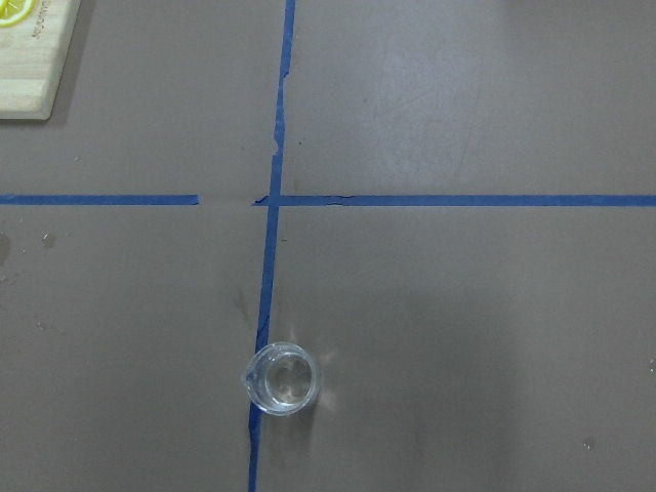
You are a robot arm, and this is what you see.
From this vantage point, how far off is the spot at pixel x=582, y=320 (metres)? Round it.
~0.38 m
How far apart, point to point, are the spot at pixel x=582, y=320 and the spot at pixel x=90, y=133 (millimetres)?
~481 mm
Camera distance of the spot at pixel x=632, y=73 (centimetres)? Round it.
~43 cm
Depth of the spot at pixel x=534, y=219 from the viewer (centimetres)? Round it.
~41 cm
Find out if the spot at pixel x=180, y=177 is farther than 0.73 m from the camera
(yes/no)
no
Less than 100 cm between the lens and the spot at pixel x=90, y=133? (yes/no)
yes
